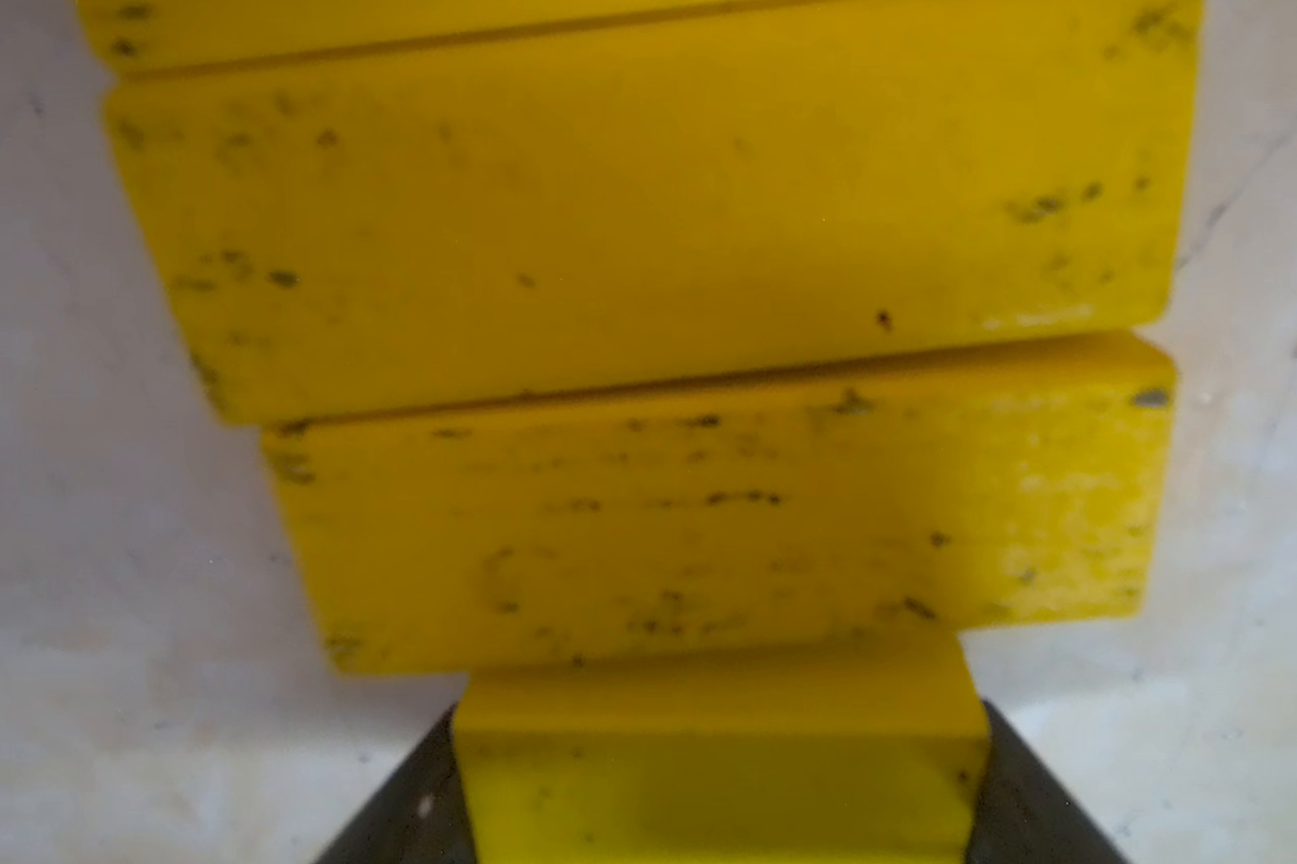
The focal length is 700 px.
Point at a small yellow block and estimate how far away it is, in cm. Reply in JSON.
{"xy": [715, 810], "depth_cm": 8.2}
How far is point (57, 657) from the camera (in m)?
0.092
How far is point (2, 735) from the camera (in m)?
0.097
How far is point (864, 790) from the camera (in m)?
0.081
